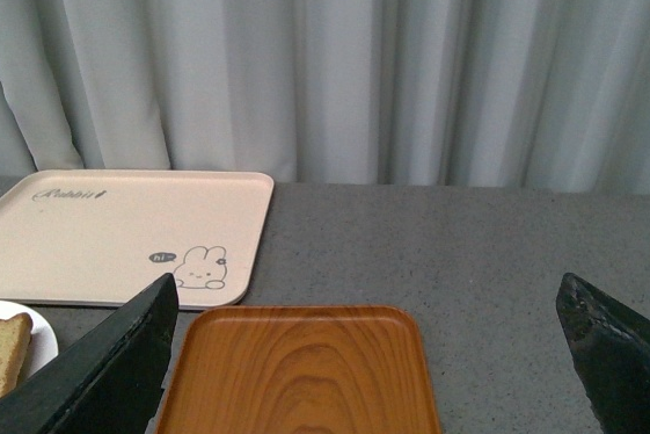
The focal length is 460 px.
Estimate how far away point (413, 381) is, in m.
0.39
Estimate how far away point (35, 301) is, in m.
0.47
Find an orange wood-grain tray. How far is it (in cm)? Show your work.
Pixel: (271, 378)
Endpoints: (172, 380), (429, 380)
Apparent size = 429 − 172 = 257 px
True size ≈ 21.9 cm
Depth = focal length × true size / apparent size = 460 × 21.9 / 257 = 39.2 cm
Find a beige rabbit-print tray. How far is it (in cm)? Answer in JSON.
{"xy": [79, 236], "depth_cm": 57.3}
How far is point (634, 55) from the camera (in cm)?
57.1
